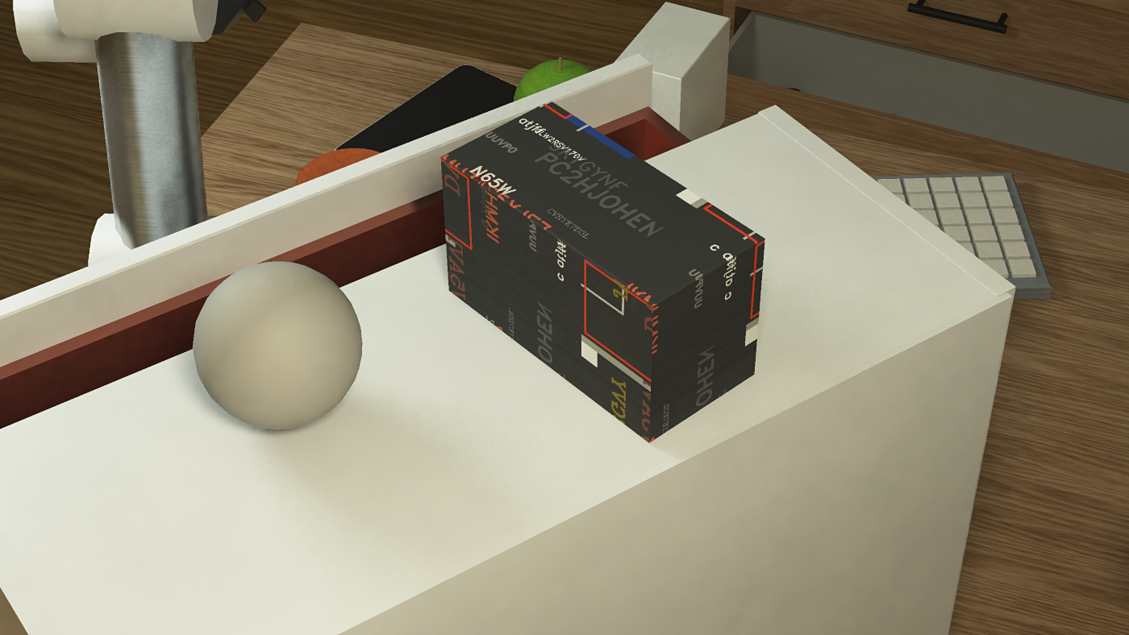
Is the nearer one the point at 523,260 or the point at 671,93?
the point at 523,260

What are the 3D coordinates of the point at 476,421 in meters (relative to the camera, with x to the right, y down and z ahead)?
(-0.036, 0.042, 0.781)

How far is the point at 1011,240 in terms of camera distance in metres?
1.35

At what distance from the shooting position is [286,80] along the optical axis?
5.024ft

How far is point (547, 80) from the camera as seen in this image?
1415mm

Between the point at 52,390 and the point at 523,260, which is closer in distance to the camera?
the point at 523,260

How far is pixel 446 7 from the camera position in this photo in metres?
2.82

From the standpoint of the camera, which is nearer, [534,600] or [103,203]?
[534,600]

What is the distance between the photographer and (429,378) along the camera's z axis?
80.0cm

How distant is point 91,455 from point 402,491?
12.7 centimetres

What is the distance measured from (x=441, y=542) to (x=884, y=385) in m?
0.21

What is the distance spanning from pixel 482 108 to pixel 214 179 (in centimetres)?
21.2

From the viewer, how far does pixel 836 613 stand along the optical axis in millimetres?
907

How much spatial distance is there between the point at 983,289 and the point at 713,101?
2.057 feet

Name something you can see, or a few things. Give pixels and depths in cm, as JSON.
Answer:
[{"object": "box", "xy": [602, 267], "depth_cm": 73.8}]

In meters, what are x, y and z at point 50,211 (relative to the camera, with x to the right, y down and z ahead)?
(-0.657, -0.136, 2.461)

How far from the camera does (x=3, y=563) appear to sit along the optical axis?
0.72 meters

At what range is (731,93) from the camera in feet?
7.95
